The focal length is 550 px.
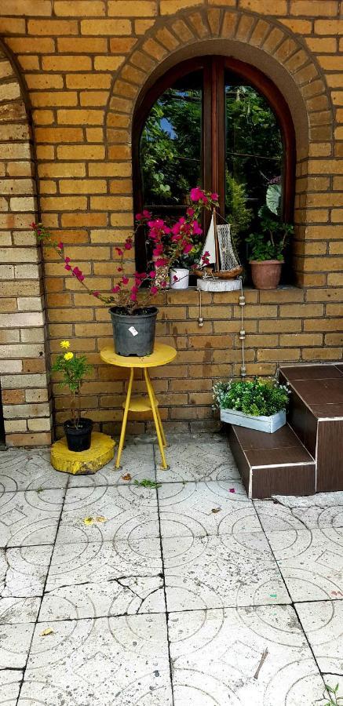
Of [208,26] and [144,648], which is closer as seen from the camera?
[144,648]

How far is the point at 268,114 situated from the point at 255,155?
29 cm

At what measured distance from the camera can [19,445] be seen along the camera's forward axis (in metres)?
3.75

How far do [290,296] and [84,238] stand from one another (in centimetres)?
143

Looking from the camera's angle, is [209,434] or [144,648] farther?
[209,434]

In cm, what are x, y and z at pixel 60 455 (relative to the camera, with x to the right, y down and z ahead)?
(-69, 63, 343)

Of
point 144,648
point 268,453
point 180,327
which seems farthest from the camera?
point 180,327

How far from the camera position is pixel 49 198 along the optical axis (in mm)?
3504

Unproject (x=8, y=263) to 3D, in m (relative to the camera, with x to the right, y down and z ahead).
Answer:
(-1.02, -0.56, 3.47)

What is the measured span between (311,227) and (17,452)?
2.47 metres

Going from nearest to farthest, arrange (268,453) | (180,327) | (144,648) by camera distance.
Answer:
1. (144,648)
2. (268,453)
3. (180,327)

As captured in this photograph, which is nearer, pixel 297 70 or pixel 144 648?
pixel 144 648

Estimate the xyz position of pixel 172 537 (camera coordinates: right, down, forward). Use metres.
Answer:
(0.00, 0.91, 2.73)

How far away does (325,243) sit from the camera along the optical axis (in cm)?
369

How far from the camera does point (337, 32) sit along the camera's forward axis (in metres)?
3.41

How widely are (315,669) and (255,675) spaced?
220 millimetres

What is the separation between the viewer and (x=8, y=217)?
3404 mm

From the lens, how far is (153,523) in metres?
2.85

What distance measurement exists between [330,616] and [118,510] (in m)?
1.22

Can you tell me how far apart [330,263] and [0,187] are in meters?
2.17

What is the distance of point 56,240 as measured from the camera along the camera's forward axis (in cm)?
356

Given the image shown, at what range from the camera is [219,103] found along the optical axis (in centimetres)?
379

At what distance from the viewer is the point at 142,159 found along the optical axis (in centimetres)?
386
